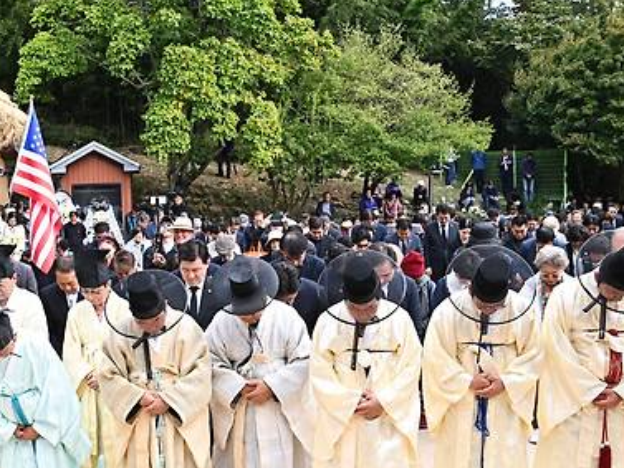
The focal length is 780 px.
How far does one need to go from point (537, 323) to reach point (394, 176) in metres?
19.3

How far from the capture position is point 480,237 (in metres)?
8.67

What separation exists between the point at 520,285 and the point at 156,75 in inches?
698

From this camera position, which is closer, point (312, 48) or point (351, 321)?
point (351, 321)

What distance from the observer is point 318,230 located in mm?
11128

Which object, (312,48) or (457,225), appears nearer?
(457,225)

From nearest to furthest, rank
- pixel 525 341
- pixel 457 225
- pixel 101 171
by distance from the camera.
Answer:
pixel 525 341
pixel 457 225
pixel 101 171

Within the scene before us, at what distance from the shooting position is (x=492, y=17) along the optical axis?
36.9 meters

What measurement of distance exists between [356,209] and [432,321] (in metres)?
23.0

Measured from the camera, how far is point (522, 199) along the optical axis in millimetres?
27933

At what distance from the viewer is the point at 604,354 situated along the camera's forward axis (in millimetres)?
5087

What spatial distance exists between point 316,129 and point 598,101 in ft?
33.2

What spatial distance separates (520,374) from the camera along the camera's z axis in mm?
5020

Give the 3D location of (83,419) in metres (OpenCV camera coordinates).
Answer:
(-1.82, 1.48, 6.09)

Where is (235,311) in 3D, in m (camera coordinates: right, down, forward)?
(-0.50, 0.51, 5.06)

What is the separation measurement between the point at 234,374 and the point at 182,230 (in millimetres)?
4966

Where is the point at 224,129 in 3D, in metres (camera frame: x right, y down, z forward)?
(-2.43, -2.88, 21.40)

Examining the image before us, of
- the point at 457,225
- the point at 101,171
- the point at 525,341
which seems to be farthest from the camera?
the point at 101,171

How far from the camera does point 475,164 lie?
2926 centimetres

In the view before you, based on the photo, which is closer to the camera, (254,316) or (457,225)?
(254,316)

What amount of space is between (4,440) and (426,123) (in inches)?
741

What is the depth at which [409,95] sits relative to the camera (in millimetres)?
22858

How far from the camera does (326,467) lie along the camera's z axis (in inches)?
203
